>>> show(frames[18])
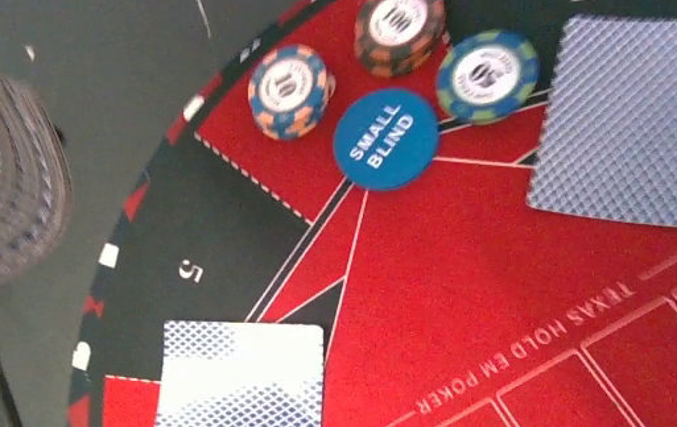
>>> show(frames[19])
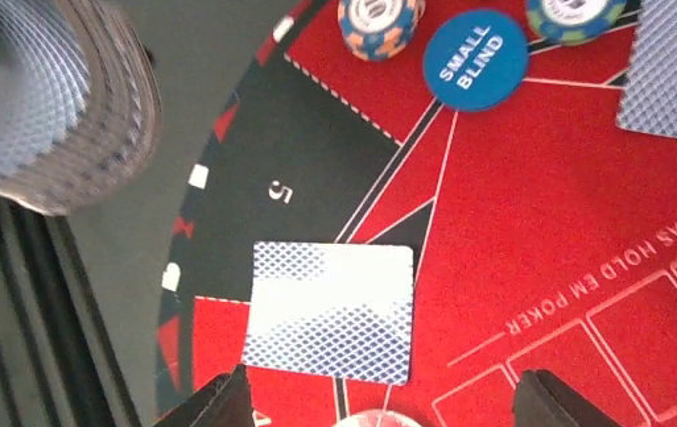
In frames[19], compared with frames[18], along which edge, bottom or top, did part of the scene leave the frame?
top
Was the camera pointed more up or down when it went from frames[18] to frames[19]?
down
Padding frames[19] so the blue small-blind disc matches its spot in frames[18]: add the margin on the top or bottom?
top
